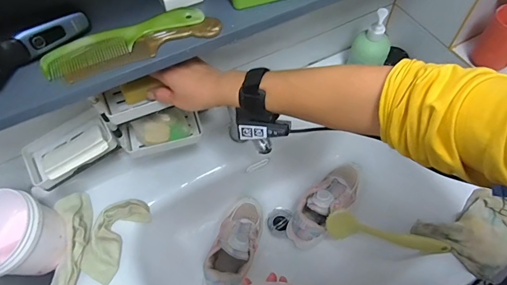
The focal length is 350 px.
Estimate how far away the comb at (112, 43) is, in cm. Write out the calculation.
Edges: (41, 68), (201, 10)
Actual span across the view ~ 20.4 cm
Span in the image = sqrt((201 - 41)**2 + (68 - 10)**2) = 170 px
Depth = focal length * actual span / span in the image = 350 * 20.4 / 170 = 42.0 cm
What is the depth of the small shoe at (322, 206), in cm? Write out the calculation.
Edges: (356, 166), (292, 241)
Actual span across the view ~ 20.9 cm
Span in the image = sqrt((356 - 292)**2 + (241 - 166)**2) = 99 px
Depth = focal length * actual span / span in the image = 350 * 20.9 / 99 = 73.9 cm
